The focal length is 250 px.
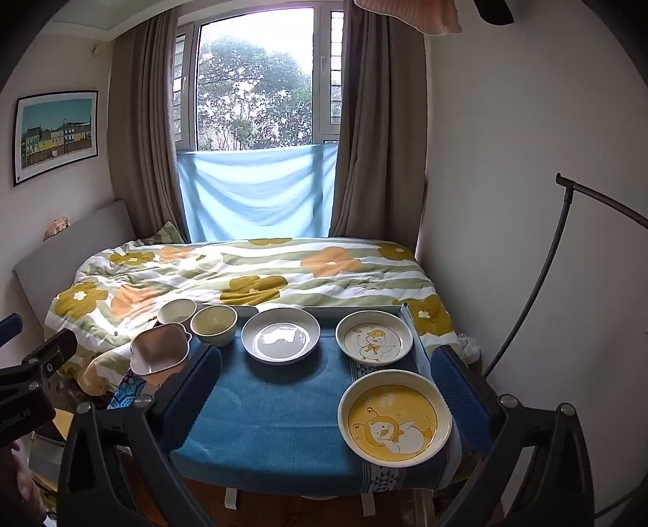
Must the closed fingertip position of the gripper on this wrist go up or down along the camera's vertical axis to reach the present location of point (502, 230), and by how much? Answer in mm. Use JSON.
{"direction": "up", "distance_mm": 194}

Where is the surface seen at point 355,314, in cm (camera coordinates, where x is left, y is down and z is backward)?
(-7.5, 9.2, -58.9)

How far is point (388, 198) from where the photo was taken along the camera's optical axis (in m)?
1.48

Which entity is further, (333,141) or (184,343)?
(333,141)

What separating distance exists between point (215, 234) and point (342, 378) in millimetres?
1514

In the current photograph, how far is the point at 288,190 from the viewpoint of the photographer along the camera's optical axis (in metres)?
1.57

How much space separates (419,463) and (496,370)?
2.020 ft

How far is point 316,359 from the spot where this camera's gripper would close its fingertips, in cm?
39.9

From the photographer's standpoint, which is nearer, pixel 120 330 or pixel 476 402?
pixel 476 402

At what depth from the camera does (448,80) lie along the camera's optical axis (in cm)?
82.0

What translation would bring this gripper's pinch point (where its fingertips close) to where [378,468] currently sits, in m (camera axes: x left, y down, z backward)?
(-0.081, 0.258, -0.159)

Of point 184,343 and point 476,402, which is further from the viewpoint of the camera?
point 184,343

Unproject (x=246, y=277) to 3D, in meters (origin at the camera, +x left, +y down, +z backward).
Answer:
(0.352, 0.010, -1.085)

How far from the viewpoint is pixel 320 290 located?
3.309 ft

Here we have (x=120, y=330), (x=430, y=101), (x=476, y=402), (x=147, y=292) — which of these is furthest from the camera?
(x=430, y=101)

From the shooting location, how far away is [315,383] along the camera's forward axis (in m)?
0.45

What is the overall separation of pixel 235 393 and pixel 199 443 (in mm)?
128

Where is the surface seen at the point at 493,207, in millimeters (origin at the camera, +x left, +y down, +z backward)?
(-614, -248, -723)

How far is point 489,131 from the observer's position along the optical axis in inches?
25.78

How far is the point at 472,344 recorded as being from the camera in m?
0.83

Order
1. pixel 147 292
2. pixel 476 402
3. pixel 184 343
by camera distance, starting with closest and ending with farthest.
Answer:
pixel 476 402 → pixel 184 343 → pixel 147 292

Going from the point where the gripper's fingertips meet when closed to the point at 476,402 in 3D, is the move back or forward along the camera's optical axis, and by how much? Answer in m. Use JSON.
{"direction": "back", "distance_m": 0.060}

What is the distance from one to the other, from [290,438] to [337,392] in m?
0.13

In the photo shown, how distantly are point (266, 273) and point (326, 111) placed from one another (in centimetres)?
108.8

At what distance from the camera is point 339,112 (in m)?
1.33

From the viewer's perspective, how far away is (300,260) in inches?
49.28

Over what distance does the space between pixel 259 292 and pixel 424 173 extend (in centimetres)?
114.6
